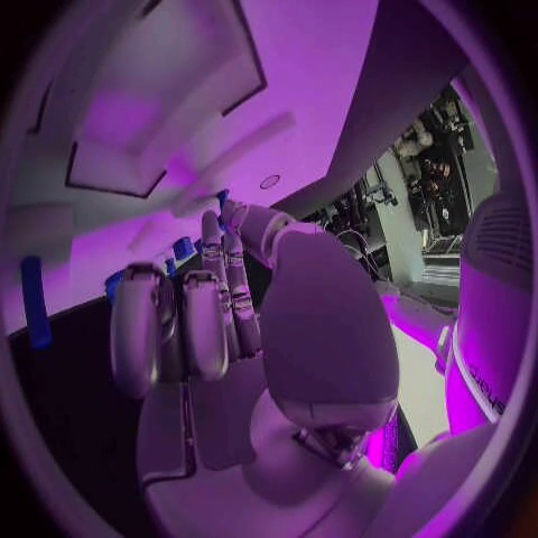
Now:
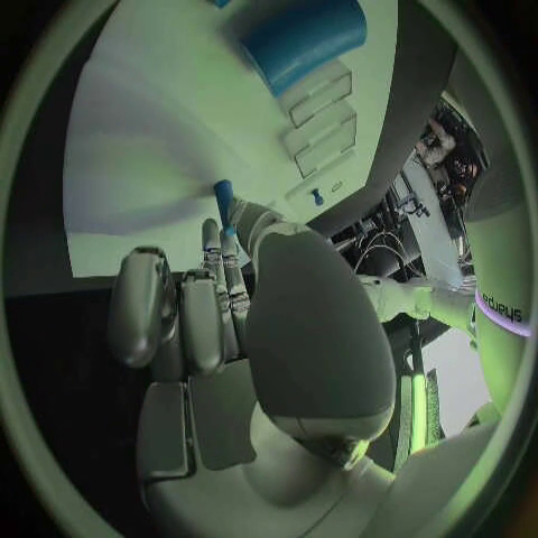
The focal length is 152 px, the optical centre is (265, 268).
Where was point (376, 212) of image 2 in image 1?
[340, 199]
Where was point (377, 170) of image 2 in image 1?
[345, 157]
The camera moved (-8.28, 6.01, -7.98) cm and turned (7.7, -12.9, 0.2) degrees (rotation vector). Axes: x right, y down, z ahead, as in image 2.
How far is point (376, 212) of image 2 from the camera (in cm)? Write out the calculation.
Same point in image 1: (340, 199)
Lens distortion: too large to triangulate
Depth ≈ 58.9 cm
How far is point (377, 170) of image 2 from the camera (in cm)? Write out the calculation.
Same point in image 1: (345, 157)
Lens distortion: too large to triangulate
Depth ≈ 24.4 cm
